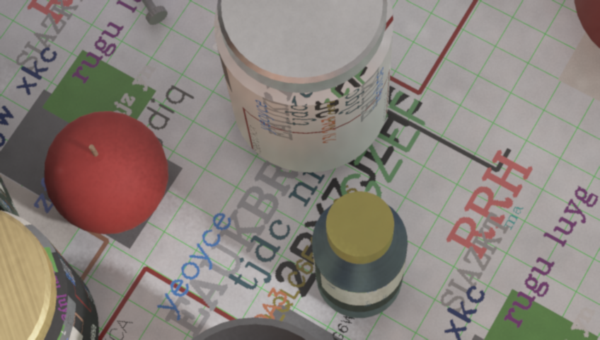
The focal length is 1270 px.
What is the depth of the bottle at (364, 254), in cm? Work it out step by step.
Physical size ~ 4.3 cm
Edges: (313, 254), (406, 254)
Apparent size = 406 - 313 = 93 px
Distance from the camera = focal length * physical size / apparent size = 1270 * 4.3 / 93 = 58.7 cm
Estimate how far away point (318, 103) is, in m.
0.575
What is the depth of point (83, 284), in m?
0.635
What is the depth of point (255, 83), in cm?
57.6
